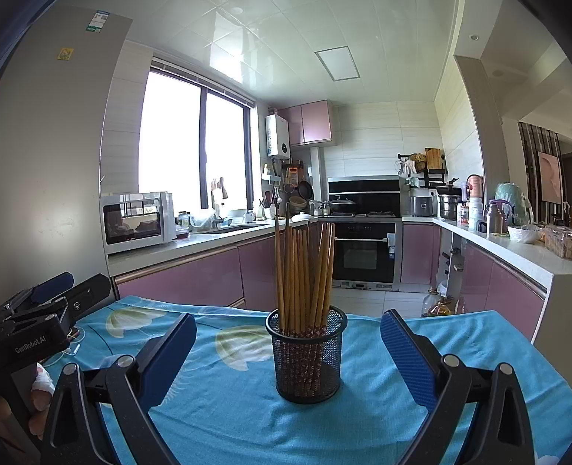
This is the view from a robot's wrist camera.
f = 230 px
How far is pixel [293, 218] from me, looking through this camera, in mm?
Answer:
Roughly 2300 mm.
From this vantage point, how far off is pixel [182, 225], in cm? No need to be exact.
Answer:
Roughly 156 cm.
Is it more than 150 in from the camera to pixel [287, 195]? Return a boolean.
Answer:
False
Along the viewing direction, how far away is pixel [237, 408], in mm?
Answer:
Roughly 201 mm.
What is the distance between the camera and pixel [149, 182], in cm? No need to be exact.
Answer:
Roughly 140 cm.
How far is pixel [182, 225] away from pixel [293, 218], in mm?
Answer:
Roughly 1125 mm.
